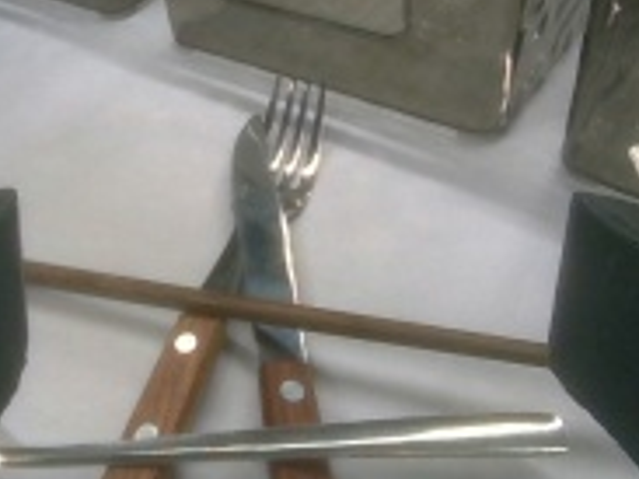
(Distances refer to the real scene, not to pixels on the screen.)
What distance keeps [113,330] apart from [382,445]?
0.292ft

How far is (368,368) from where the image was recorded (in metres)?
0.207

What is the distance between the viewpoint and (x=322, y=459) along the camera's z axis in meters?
0.177

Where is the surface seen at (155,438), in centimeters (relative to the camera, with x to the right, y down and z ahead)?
(-3.9, 4.6, 17.7)

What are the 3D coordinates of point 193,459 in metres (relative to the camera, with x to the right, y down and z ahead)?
(-0.029, 0.050, 0.175)

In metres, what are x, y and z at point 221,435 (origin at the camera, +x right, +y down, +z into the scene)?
(-0.023, 0.045, 0.176)

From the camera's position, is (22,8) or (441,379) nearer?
(441,379)

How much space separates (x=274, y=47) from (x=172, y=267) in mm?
103

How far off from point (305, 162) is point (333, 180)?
0.013m

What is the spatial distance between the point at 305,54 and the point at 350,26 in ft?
0.085

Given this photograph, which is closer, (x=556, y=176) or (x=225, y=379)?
(x=225, y=379)

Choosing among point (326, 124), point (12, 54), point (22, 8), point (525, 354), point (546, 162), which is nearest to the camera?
point (525, 354)

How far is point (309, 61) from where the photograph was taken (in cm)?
28.4

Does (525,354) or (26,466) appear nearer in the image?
(26,466)

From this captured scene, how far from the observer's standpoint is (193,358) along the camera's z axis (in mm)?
195

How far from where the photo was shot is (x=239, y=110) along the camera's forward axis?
0.947ft

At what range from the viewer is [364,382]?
0.204 m

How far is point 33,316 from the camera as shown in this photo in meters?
0.224

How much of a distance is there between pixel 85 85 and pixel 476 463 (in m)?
0.216

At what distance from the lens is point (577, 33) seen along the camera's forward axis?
0.297m

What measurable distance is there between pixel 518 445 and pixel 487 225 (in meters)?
0.084

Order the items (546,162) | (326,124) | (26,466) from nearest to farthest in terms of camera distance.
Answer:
(26,466)
(546,162)
(326,124)

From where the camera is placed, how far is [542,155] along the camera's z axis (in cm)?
26.0
